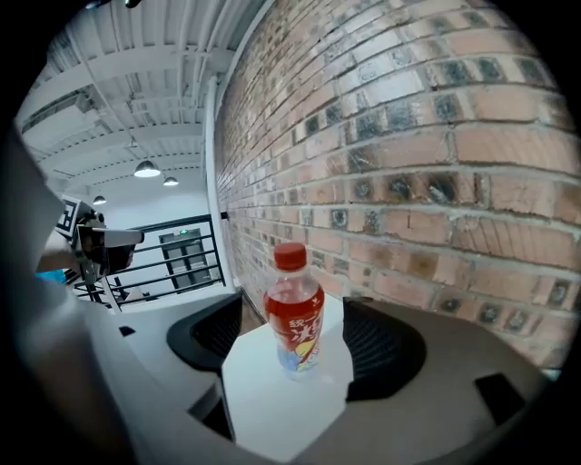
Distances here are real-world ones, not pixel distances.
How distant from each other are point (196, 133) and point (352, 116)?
358.2 cm

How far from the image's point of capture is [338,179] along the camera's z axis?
0.288m

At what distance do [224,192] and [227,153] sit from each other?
1.546 feet

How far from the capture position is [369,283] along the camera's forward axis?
26.3 centimetres

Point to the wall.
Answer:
(426, 135)

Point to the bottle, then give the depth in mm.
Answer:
(293,314), 120 mm

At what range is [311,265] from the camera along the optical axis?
0.416 meters

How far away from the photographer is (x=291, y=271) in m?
0.128

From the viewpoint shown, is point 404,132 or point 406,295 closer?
point 404,132

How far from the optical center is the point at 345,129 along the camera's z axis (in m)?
0.242

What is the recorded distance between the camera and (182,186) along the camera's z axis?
4469mm

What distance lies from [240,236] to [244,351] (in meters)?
0.979

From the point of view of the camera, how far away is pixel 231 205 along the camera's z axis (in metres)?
1.241

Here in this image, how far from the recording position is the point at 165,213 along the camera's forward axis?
13.437 feet

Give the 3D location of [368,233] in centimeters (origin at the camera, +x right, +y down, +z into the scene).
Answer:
(15.3, 0.9, 25.4)

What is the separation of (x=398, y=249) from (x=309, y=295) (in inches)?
7.61

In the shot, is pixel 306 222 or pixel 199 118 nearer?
pixel 306 222

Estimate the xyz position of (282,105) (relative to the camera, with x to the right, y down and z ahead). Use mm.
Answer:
(-31, -431, 383)

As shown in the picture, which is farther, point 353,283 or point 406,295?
point 353,283

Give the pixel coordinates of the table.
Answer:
(272, 410)
